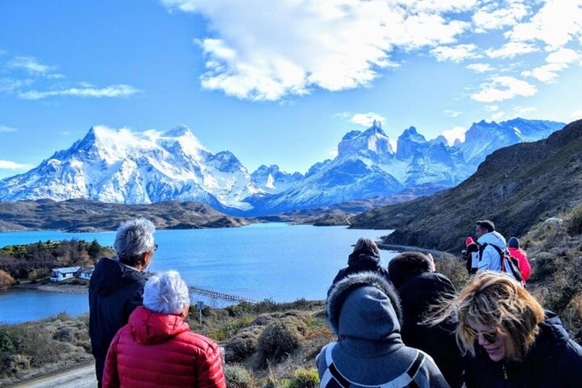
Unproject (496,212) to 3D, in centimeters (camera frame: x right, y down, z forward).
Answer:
(2289, 208, 4747)

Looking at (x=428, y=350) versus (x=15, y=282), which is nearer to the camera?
(x=428, y=350)

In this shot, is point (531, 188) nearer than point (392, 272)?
No

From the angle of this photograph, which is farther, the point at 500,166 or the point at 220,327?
the point at 500,166

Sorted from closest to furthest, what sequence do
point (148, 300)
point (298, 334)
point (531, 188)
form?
point (148, 300)
point (298, 334)
point (531, 188)

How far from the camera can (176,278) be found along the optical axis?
2.49 meters

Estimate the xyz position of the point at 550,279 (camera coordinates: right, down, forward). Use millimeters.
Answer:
(5744, 1883, 9445)

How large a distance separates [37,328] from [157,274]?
18029mm

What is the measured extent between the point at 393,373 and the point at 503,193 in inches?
2460

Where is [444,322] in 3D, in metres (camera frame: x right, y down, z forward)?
(1.00, 0.83, 2.78)

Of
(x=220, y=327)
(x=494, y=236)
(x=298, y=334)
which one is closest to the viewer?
(x=494, y=236)

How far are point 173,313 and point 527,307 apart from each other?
1.79 m

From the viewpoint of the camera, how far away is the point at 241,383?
752cm

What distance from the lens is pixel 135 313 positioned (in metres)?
2.40

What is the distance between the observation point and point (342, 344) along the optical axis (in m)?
2.00

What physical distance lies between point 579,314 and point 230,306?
964 inches

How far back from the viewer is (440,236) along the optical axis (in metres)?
57.2

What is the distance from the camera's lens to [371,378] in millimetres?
1878

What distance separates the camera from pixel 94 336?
318 centimetres

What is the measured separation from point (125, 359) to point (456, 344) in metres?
2.04

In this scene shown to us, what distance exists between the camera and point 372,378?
1.88 meters

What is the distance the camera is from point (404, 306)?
2.93 meters

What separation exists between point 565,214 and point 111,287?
25.8 m
